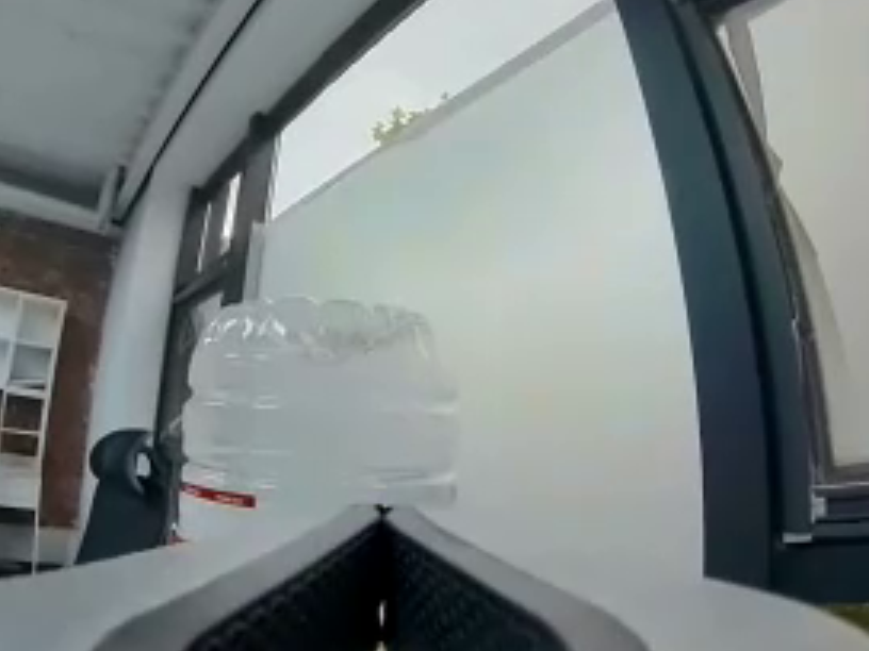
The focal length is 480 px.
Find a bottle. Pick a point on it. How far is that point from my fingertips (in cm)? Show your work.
Where the fingertips would meet: pixel (364, 499), depth ≈ 10.7 cm
Bottle: pixel (314, 394), depth ≈ 33.2 cm
Ahead = object depth − fingertip depth = 33.2 − 10.7 = 22.5 cm
Right of the fingertips ≈ -4.9 cm
Down from the fingertips ≈ 3.3 cm
Total distance = √(ahead² + right² + down²) = √(22.5² + (-4.9)² + 3.3²) = 23.3 cm
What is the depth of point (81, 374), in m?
3.001
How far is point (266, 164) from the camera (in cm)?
209.1
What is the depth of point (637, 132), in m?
0.751
